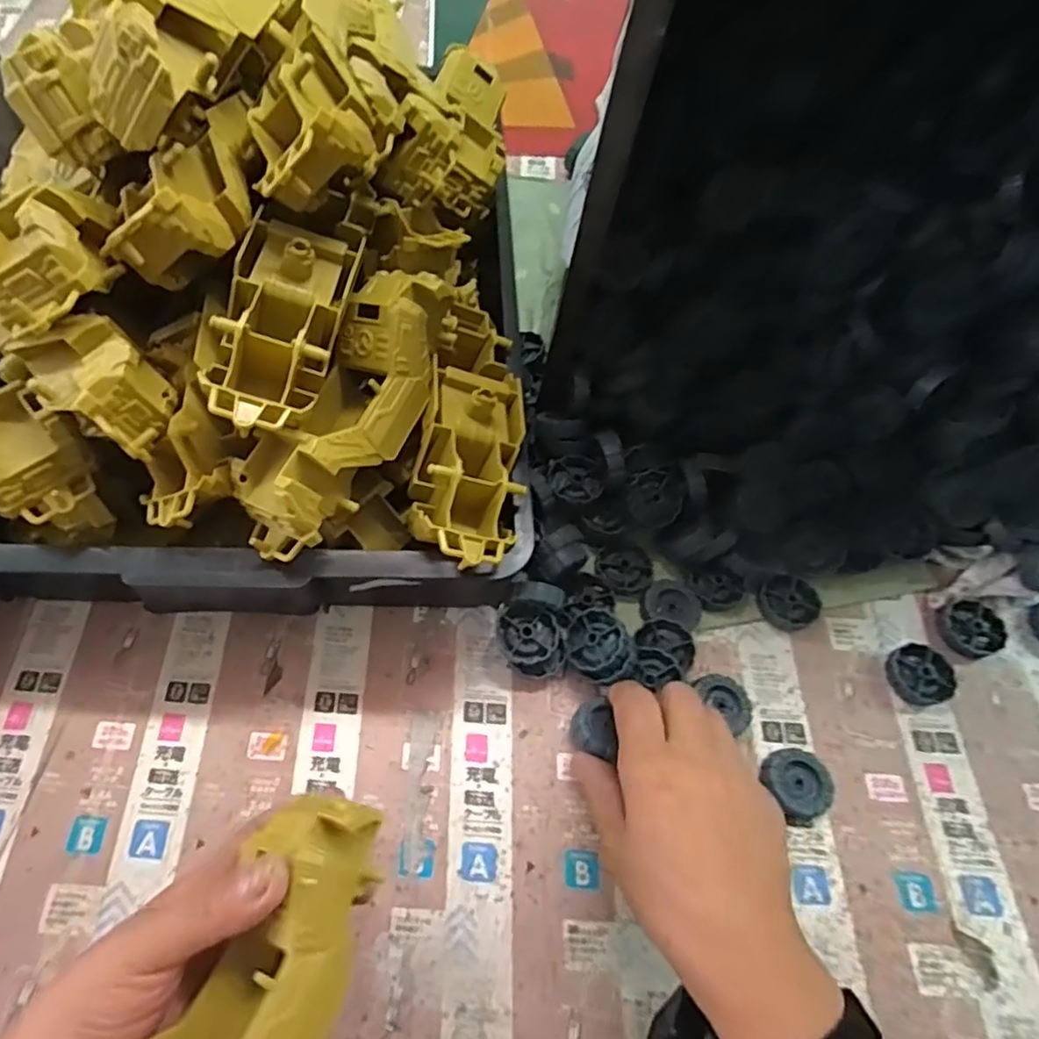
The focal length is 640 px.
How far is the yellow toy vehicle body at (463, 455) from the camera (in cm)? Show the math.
Edges: (491, 376), (460, 570)
Actual size: about 11.0 cm
Size in the image = sqrt((491 - 460)^2 + (570 - 376)^2) = 196 px
Depth = focal length * actual size / size in the image = 640 * 11.0 / 196 = 35.9 cm
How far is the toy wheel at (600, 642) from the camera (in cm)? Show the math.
Edges: (600, 609), (600, 685)
Actual size: about 4.9 cm
Size in the image = 685 - 609 = 76 px
Depth = focal length * actual size / size in the image = 640 * 4.9 / 76 = 41.3 cm
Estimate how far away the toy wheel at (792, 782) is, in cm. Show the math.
Edges: (776, 750), (820, 818)
Actual size: about 4.9 cm
Size in the image = sqrt((820 - 776)^2 + (818 - 750)^2) = 81 px
Depth = focal length * actual size / size in the image = 640 * 4.9 / 81 = 38.7 cm
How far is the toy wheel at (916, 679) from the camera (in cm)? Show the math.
Edges: (885, 676), (955, 676)
Actual size: about 4.6 cm
Size in the image = 955 - 885 = 70 px
Depth = focal length * actual size / size in the image = 640 * 4.6 / 70 = 42.1 cm
